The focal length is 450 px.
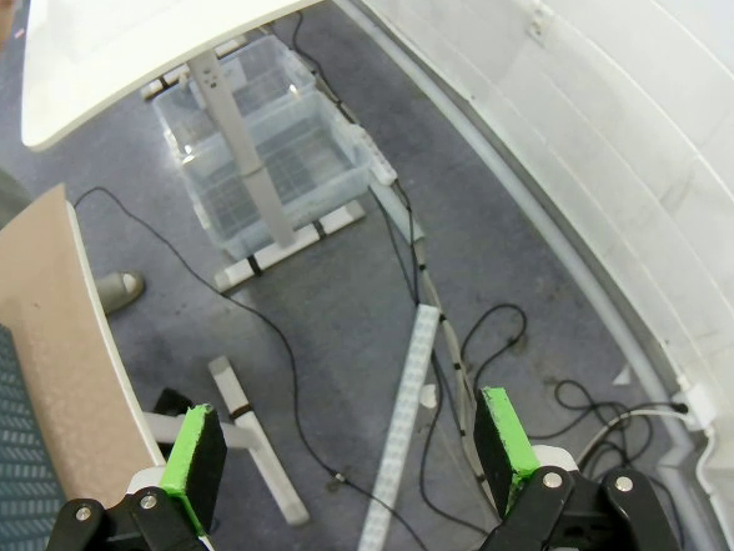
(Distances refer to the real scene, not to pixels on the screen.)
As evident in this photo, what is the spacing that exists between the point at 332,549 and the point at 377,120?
1.36 meters

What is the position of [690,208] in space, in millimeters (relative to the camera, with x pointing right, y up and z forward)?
(691, 150, 792)

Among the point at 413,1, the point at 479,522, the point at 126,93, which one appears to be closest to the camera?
the point at 126,93

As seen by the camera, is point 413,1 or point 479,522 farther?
point 413,1

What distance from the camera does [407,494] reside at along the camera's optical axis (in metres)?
1.10

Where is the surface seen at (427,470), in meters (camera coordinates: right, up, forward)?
(0.160, -0.513, 1.120)

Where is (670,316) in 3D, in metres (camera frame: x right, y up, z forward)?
(0.799, -0.102, 1.008)

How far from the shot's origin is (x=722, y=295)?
0.80m

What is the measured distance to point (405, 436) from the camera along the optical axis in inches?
45.30

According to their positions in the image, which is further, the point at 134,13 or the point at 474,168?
the point at 474,168

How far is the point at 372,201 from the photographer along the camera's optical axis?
1.42m

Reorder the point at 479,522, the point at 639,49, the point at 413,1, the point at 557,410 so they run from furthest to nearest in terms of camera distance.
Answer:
the point at 413,1
the point at 557,410
the point at 479,522
the point at 639,49

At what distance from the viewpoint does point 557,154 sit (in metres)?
1.17

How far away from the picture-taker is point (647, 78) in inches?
28.89

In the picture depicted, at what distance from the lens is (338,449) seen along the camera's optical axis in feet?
3.80

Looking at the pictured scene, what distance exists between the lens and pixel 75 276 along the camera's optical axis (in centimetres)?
40.9

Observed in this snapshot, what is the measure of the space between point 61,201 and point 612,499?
568 millimetres

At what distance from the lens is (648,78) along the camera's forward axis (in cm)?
73.0

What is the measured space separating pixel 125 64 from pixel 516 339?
1140mm

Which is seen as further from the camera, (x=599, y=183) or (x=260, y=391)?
(x=260, y=391)

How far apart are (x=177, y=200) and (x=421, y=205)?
831mm

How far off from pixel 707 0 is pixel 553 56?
1.599ft

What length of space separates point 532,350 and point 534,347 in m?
0.01
